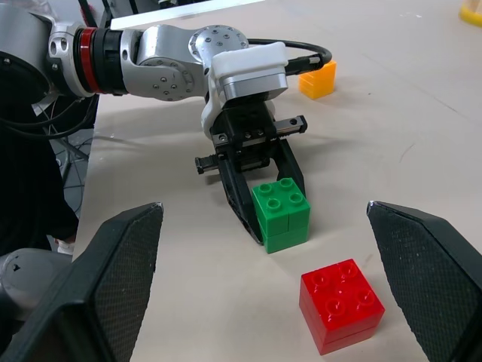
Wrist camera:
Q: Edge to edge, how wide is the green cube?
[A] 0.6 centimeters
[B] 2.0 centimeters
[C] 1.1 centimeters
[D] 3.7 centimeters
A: [D] 3.7 centimeters
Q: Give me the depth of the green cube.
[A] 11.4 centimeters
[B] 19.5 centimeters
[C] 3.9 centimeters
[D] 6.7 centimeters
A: [B] 19.5 centimeters
